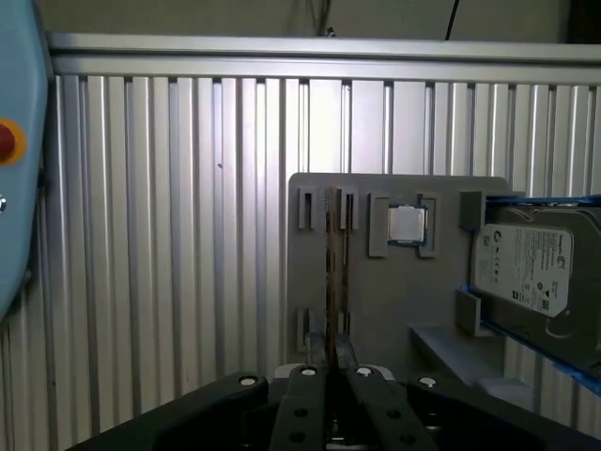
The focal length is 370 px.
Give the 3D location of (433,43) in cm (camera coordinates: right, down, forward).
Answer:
(12.2, -17.2, 34.0)

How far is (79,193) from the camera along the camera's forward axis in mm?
335

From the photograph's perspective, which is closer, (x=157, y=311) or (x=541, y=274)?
(x=541, y=274)

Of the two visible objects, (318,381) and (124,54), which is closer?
(318,381)

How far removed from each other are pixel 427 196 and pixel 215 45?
23.4cm

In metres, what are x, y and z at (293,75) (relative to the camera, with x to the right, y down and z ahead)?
(-0.007, -0.140, 0.338)

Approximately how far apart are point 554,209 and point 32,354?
448 millimetres

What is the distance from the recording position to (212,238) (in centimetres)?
34.2

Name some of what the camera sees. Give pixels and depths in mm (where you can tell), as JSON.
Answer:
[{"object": "ribbed aluminium bench", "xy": [169, 235], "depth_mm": 340}, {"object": "small square silver processor chip", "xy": [406, 225], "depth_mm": 334}, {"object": "ram", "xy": [331, 272]}, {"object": "flat grey plastic fixture plate", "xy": [376, 301], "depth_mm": 346}]

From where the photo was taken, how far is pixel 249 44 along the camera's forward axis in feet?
1.092

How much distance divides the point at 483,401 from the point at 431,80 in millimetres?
320

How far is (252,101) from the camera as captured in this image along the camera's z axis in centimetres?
33.8

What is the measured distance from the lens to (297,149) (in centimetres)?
34.1

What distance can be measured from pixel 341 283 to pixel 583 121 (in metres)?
0.280

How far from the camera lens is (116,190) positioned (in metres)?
0.336

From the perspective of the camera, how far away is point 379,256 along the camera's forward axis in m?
0.344

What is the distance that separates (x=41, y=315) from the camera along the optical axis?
34.0 cm

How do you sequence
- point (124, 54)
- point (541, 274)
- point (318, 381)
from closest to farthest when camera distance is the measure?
point (318, 381) < point (541, 274) < point (124, 54)
